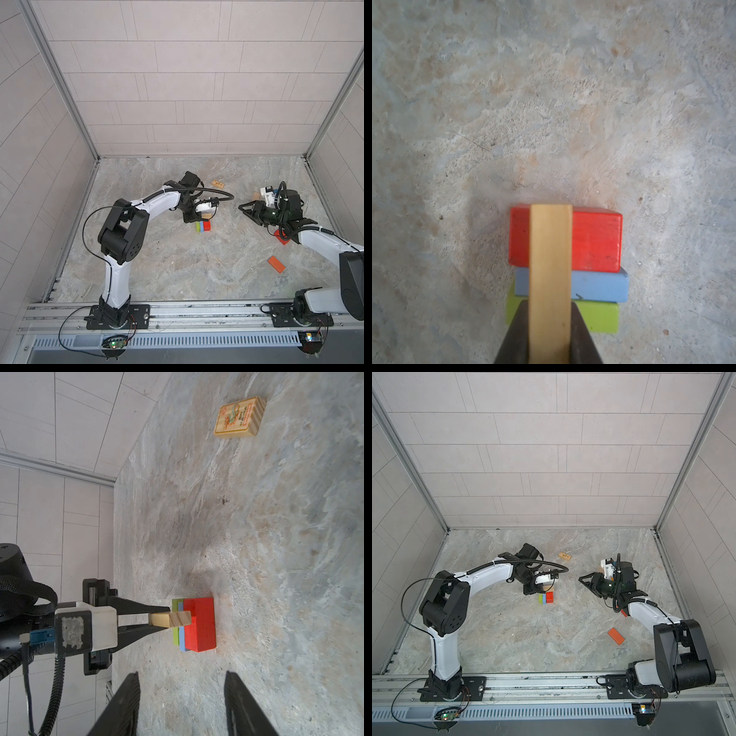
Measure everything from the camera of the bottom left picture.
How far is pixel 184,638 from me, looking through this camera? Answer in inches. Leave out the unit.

10.3

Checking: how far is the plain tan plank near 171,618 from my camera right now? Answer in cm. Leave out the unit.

22.7

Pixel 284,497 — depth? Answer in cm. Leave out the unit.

18.8

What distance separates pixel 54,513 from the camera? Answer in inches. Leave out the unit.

29.3

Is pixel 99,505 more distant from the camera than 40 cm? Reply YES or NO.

YES.

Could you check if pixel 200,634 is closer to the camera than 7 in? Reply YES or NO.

NO.

